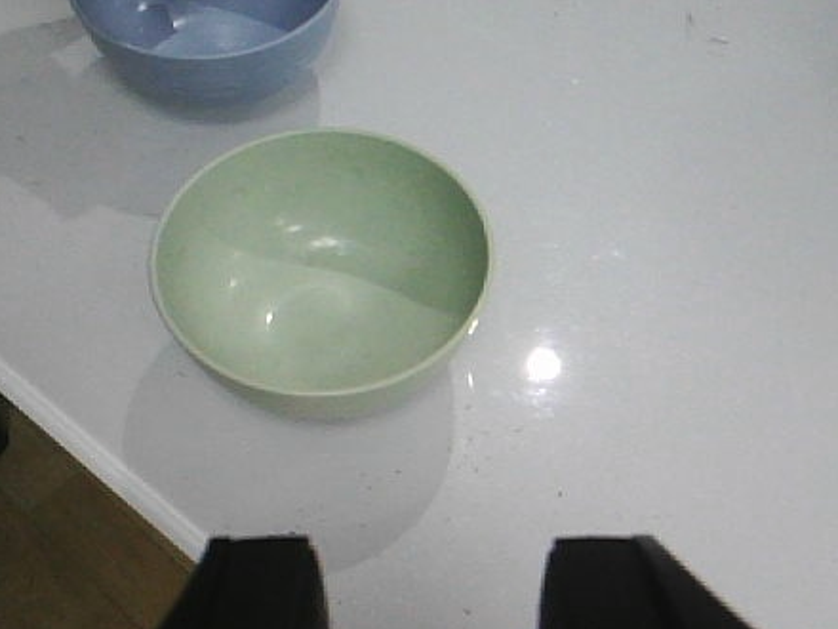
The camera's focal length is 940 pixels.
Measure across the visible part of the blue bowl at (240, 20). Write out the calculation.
True size ≈ 12.5 cm
Edge pixels: (75, 12), (334, 12)
Size in pixels = 334 - 75 = 259 px
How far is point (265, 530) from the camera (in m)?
0.36
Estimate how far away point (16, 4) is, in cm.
52.9
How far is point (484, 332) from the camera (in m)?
0.42
